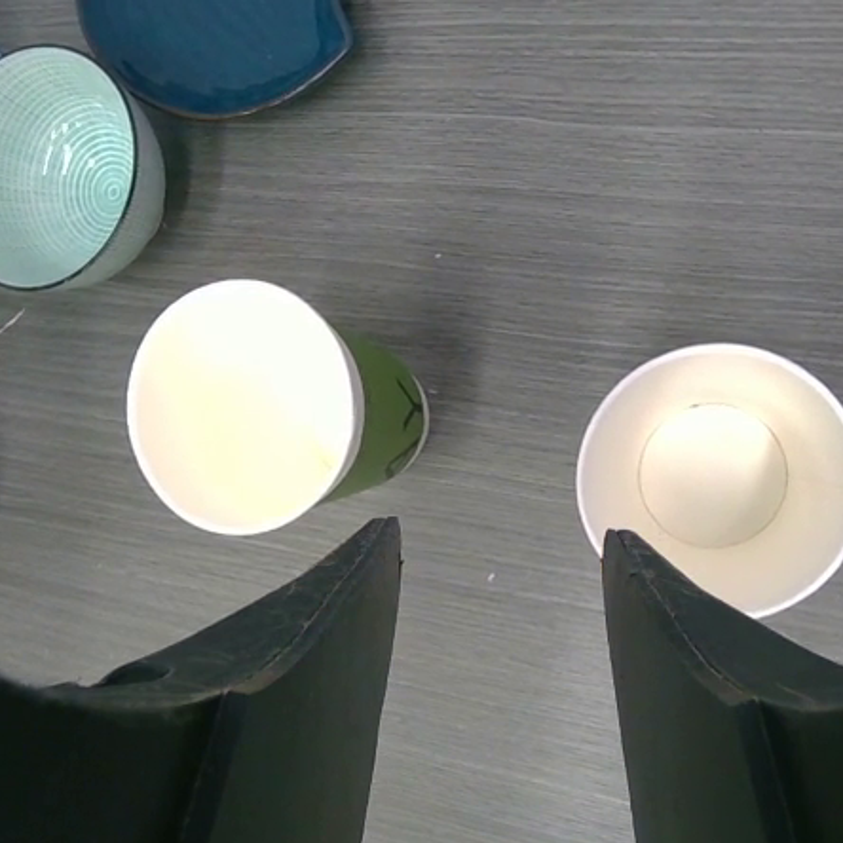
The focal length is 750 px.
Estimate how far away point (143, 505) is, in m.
0.393
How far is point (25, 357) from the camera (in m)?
0.412
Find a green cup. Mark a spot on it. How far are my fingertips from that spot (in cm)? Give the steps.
Where the fingertips would meet: pixel (497, 544), depth ≈ 14.9 cm
Green cup: pixel (266, 412), depth ≈ 26.2 cm
Ahead = object depth - fingertip depth = 26.2 - 14.9 = 11.3 cm
Right of the fingertips ≈ -8.4 cm
Down from the fingertips ≈ -3.3 cm
Straight-line distance = √(ahead² + right² + down²) = √(11.3² + (-8.4)² + (-3.3)²) = 14.5 cm
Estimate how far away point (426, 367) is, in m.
0.354
